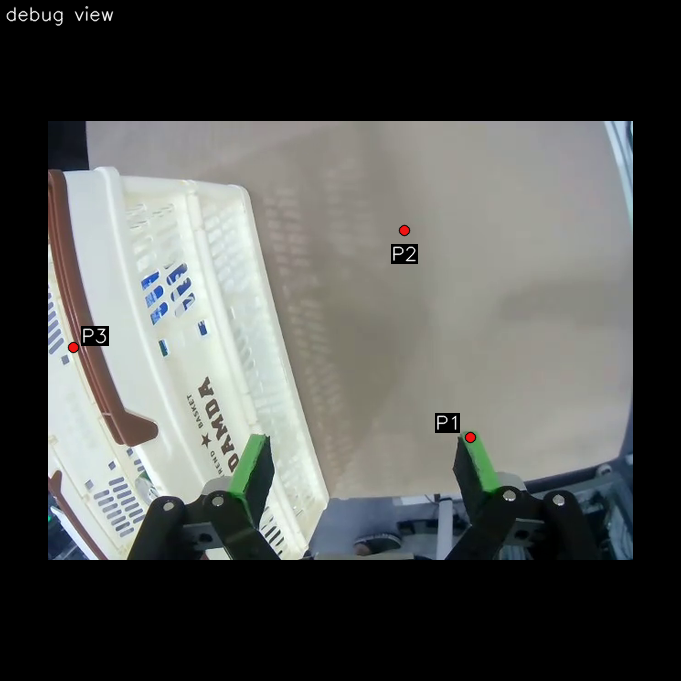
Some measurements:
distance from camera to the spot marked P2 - 26.5 centimeters
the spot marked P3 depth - 30.4 centimeters
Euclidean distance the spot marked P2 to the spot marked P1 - 19.8 centimeters
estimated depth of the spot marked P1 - 11.8 centimeters
